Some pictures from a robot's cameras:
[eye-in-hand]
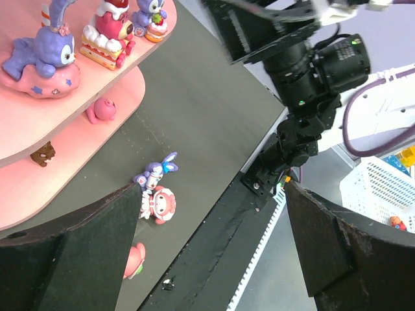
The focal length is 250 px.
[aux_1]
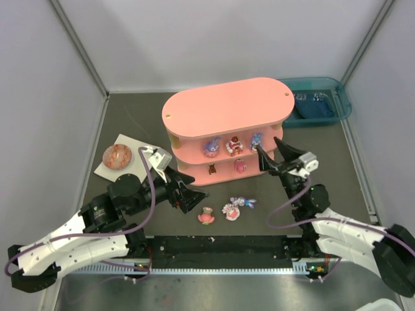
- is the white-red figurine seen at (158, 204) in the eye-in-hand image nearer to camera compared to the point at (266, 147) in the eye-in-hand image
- yes
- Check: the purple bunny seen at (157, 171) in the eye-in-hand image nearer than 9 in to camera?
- no
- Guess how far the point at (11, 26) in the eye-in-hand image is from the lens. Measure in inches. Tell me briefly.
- Maybe 9.1 in.
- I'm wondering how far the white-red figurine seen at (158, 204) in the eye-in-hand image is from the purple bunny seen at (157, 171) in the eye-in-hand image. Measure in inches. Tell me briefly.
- Roughly 2.1 in in a straight line.
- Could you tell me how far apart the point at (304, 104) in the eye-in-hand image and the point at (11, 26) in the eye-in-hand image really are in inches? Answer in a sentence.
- I'd say 13.8 in.
